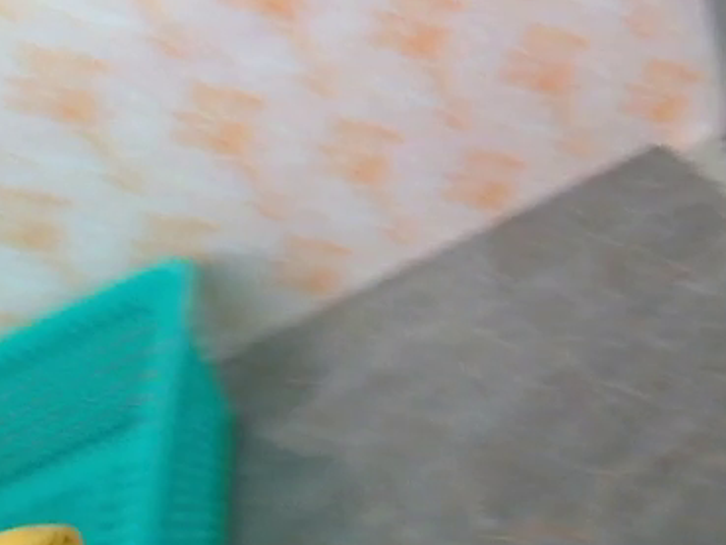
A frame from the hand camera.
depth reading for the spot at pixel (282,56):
49.3 cm.
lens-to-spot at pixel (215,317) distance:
57.9 cm.
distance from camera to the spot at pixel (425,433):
43.3 cm.
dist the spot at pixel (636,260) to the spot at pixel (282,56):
25.7 cm.
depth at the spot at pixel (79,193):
52.0 cm.
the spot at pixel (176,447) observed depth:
39.2 cm.
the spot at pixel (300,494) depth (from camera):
44.1 cm.
